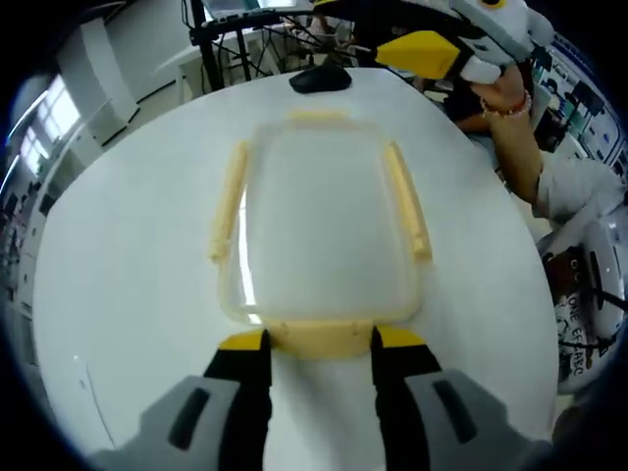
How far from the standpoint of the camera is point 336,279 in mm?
134

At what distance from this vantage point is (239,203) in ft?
0.537

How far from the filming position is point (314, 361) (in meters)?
0.110

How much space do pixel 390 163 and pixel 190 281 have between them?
201 millimetres

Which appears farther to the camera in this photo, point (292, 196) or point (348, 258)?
point (292, 196)

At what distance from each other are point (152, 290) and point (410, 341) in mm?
192

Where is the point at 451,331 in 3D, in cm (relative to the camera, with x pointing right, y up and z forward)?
(9.5, -6.9, 11.3)

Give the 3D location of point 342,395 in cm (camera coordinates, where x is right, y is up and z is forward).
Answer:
(1.5, -10.1, 9.9)

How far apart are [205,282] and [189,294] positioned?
1.8 centimetres

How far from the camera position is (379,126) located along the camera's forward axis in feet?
0.686

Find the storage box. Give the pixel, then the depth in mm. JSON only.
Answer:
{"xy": [324, 231], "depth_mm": 150}

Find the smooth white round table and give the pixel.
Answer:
(118, 294)

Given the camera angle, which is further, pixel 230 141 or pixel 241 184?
pixel 230 141

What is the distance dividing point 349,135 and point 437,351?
21.2 centimetres

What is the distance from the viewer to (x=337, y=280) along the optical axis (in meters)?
0.134

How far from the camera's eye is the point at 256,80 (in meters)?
0.295

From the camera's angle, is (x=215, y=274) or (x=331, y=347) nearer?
(x=331, y=347)

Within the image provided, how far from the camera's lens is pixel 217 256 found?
14.1cm

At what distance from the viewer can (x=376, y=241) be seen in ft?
0.476
